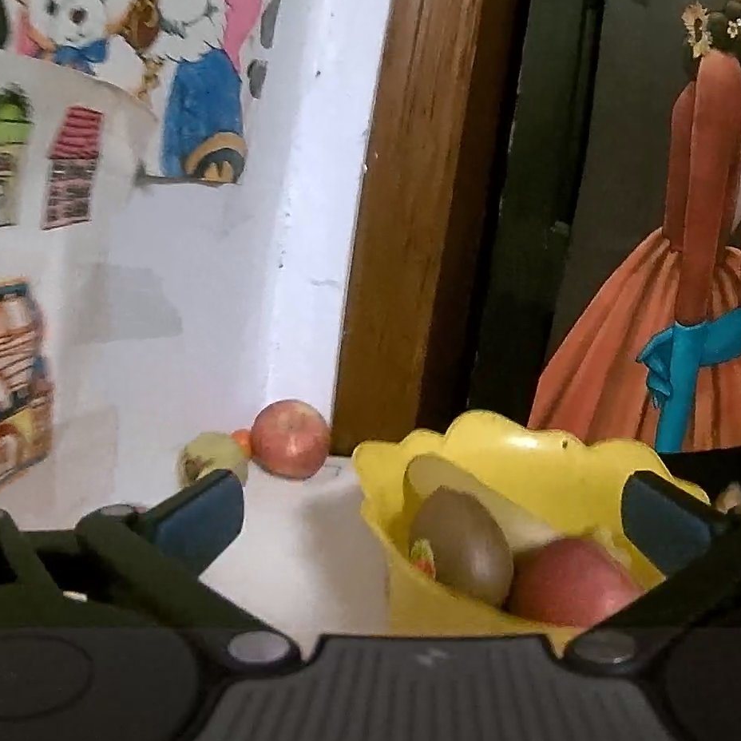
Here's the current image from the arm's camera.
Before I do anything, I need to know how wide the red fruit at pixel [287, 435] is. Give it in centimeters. 6.7 centimeters
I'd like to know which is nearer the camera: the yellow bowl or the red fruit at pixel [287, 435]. The yellow bowl
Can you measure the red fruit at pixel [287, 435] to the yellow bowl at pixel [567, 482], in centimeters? 22.3 centimeters
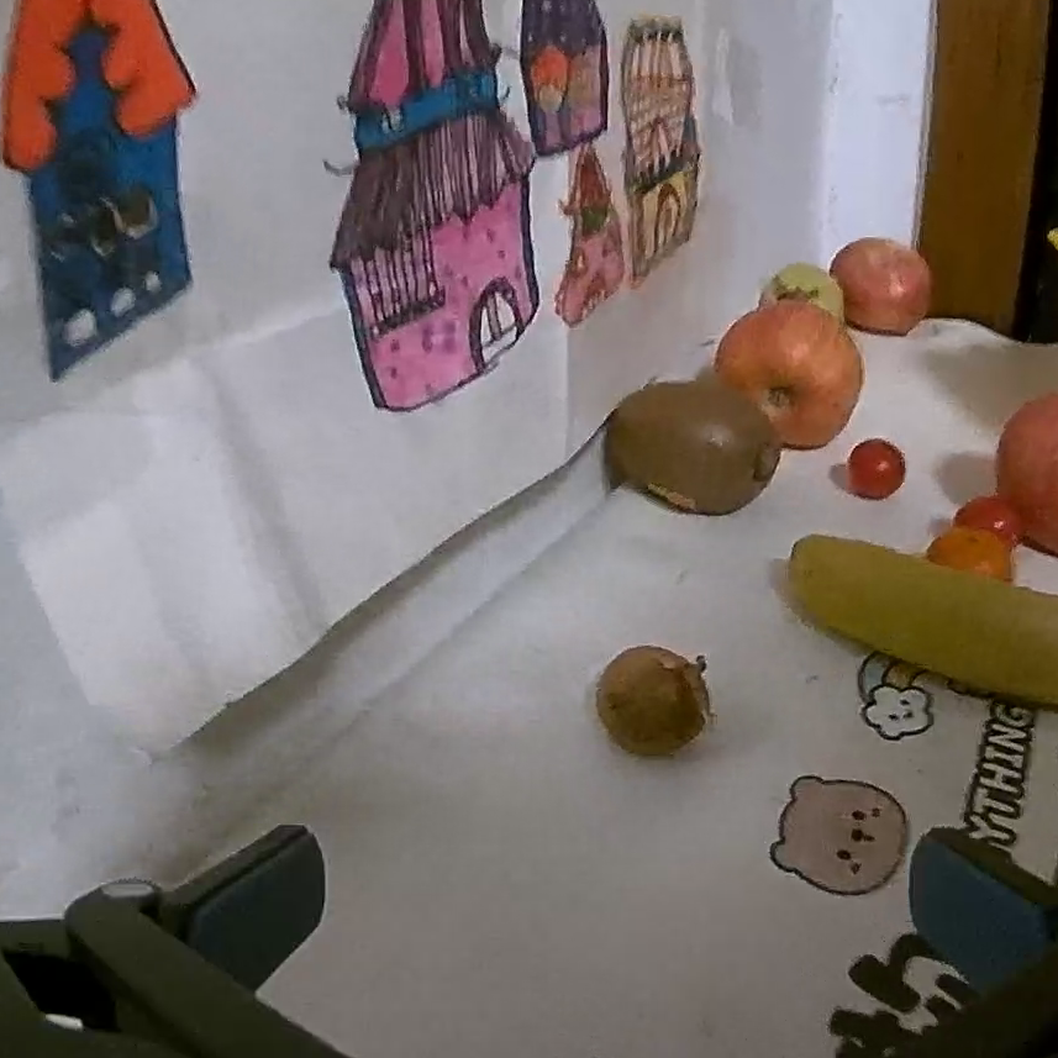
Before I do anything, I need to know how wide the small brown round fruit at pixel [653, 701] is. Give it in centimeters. 2.9 centimeters
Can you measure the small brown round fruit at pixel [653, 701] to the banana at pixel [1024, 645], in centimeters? 11.2 centimeters
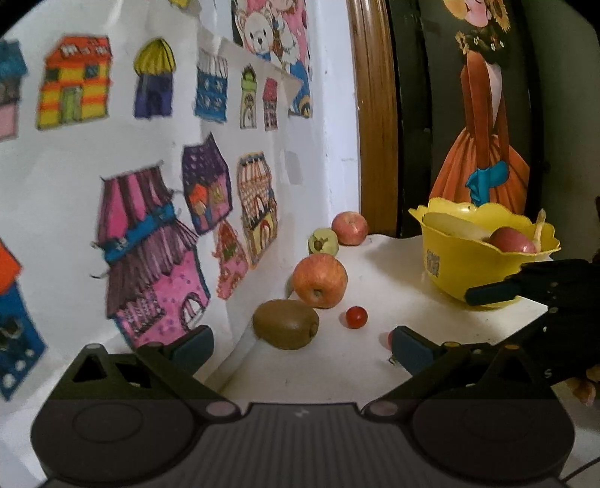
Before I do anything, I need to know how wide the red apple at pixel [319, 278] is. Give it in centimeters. 6.5 centimeters
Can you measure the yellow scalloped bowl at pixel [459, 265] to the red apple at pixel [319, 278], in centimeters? 16.2 centimeters
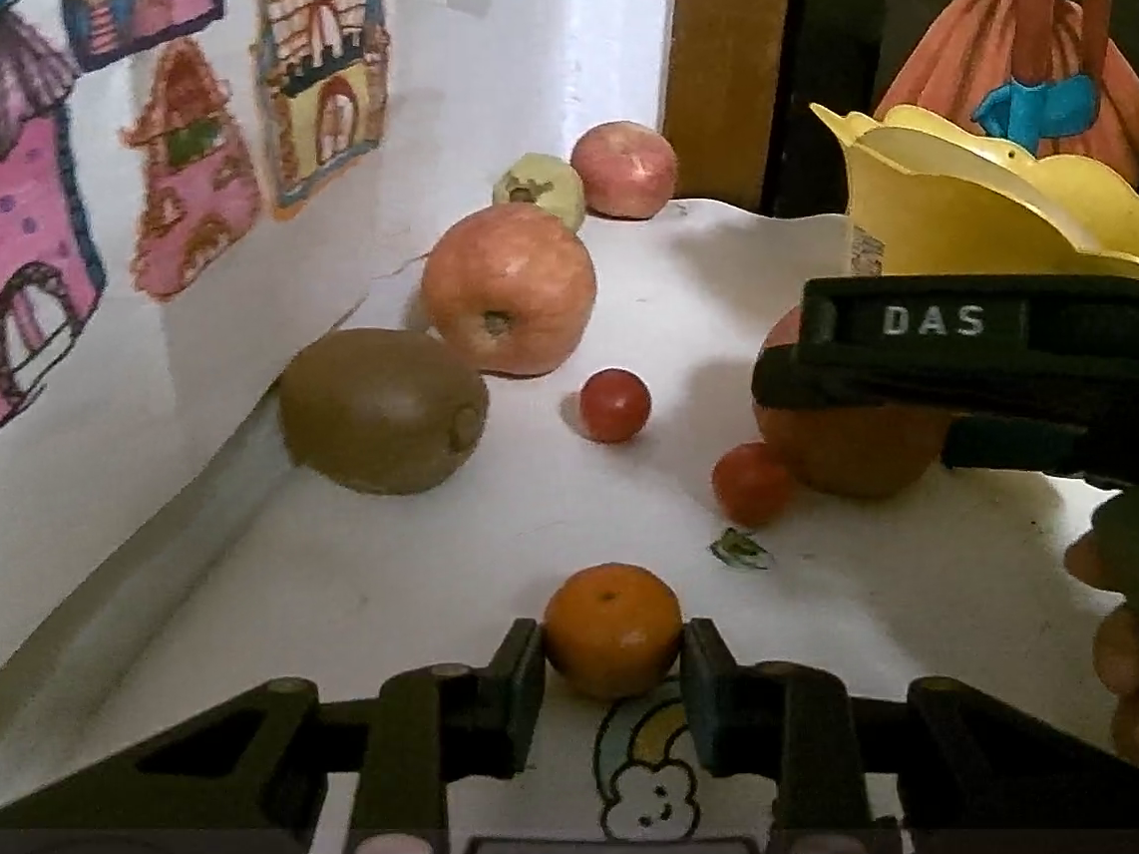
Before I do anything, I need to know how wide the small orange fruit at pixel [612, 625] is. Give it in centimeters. 2.9 centimeters
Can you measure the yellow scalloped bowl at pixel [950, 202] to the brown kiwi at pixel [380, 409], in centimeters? 19.4 centimeters
